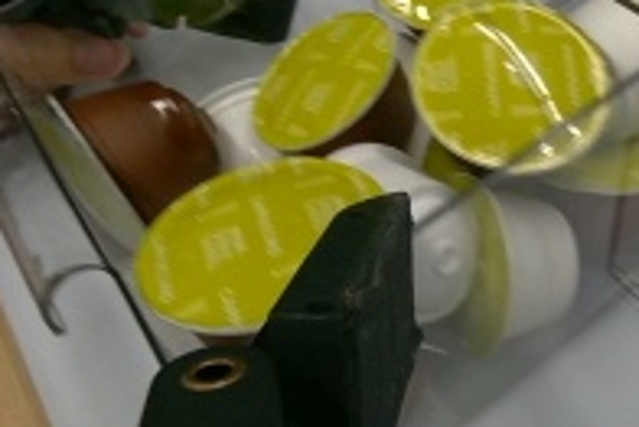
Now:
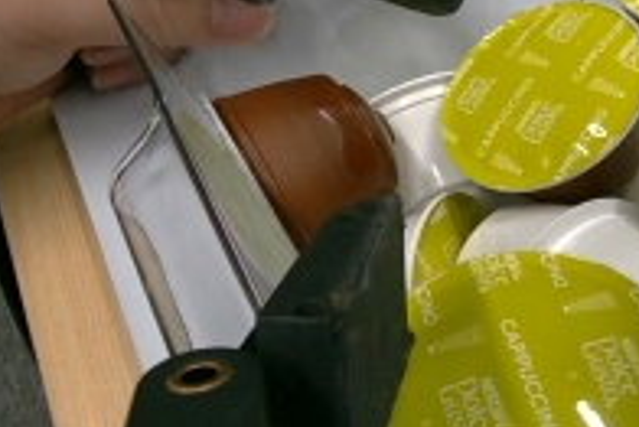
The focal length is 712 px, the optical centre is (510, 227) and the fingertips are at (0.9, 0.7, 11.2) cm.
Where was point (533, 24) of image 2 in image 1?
[320, 33]
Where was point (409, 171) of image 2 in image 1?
[231, 153]
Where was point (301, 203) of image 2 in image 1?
[139, 176]
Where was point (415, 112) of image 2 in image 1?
[236, 110]
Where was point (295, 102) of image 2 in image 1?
[128, 100]
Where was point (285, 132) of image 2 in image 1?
[121, 121]
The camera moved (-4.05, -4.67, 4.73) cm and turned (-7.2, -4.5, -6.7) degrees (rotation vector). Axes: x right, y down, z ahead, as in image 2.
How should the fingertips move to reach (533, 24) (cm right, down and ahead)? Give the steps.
Same point in image 1: (320, 33)
Lens distortion: small
Corrected for the turn = (320, 33) rotated by (7.2, 4.5, 6.7) degrees = (401, -81)
Parallax in x = 401 - 533 = -132 px
Pixels from centre = 401 - 510 = -109 px
Depth = (focal length · move right - pixels from centre · move ahead) / parallax = (712 · (-4.05) - (-109) · 4.73) / (-132) = (-2883.6 - (-515.57)) / (-132) = -2368.03 / (-132) = 17.9 cm
Right of the camera = (x - centre x) · depth / focal length = (533 - 510) · 17.9 / 712 = 0.6 cm
Down from the camera = (y - centre y) · depth / focal length = (24 - 227) · 17.9 / 712 = -5.1 cm
From the fingertips = (right, down, depth) - fingertips = (0.6, -5.1, 17.9) - (0.9, 0.7, 11.2) = (-0.3, -5.8, 6.7) cm
Between the fingers? no
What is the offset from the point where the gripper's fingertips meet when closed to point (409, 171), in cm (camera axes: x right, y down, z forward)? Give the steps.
Same point in image 1: (231, 153)
Lens distortion: small
Corrected for the turn = (231, 153) rotated by (7.2, 4.5, 6.7) degrees = (303, 35)
Parallax in y = 35 - 171 = -136 px
Pixels from centre = 35 - 227 = -192 px
Depth = (focal length · move down - pixels from centre · move ahead) / parallax = (712 · (-4.67) - (-192) · 4.73) / (-136) = (-3325.04 - (-908.16)) / (-136) = -2416.88 / (-136) = 17.8 cm
Right of the camera = (x - centre x) · depth / focal length = (409 - 510) · 17.8 / 712 = -2.5 cm
Down from the camera = (y - centre y) · depth / focal length = (171 - 227) · 17.8 / 712 = -1.4 cm
From the fingertips = (right, down, depth) - fingertips = (-2.5, -1.4, 17.8) - (0.9, 0.7, 11.2) = (-3.4, -2.1, 6.6) cm
Between the fingers? no
